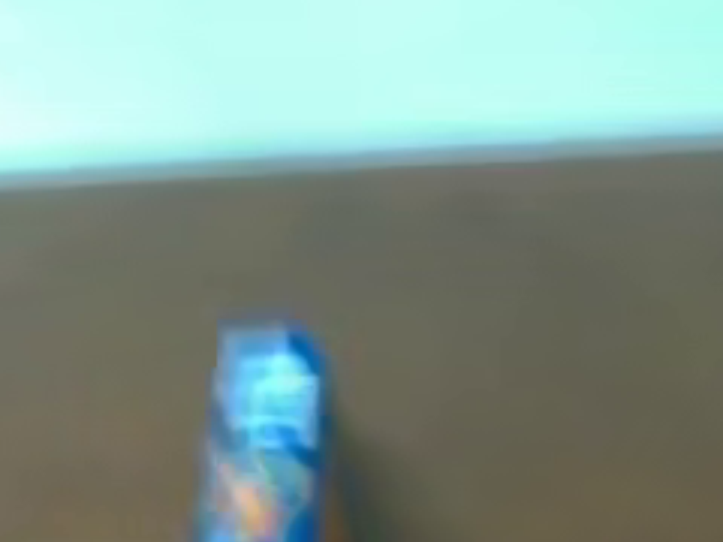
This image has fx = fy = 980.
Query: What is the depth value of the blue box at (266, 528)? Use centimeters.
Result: I'd say 22.5 cm.
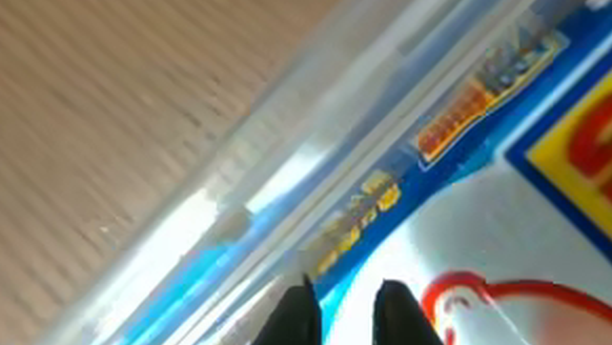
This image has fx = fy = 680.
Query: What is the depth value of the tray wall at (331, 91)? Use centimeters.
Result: I'd say 15.4 cm.
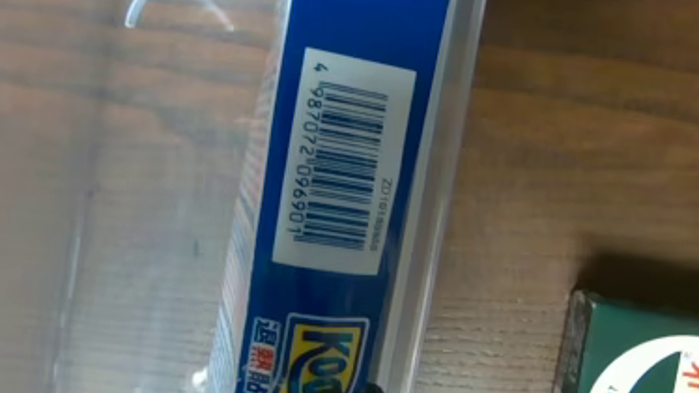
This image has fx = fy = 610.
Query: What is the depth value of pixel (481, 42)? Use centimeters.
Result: I'd say 19.7 cm.
